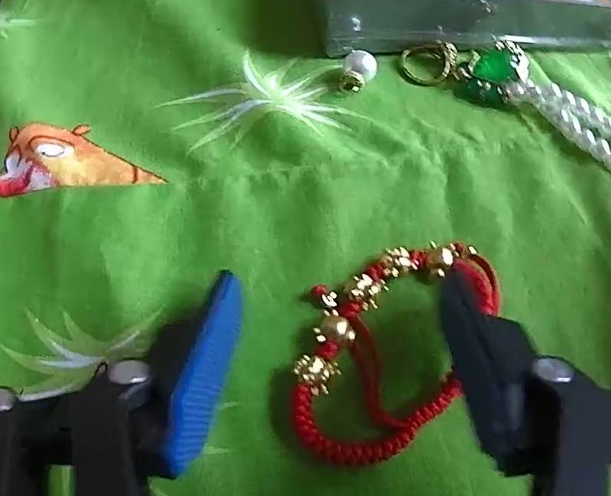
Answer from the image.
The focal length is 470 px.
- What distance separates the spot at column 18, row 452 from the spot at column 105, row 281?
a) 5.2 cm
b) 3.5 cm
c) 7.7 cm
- c
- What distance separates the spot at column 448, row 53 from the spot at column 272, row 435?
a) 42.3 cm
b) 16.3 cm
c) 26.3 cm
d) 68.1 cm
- b
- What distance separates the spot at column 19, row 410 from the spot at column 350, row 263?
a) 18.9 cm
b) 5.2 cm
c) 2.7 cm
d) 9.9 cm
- d
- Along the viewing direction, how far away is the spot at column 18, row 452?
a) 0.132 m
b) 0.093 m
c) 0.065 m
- c
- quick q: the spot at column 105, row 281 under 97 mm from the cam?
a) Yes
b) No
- b
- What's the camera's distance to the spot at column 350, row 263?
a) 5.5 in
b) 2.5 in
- a
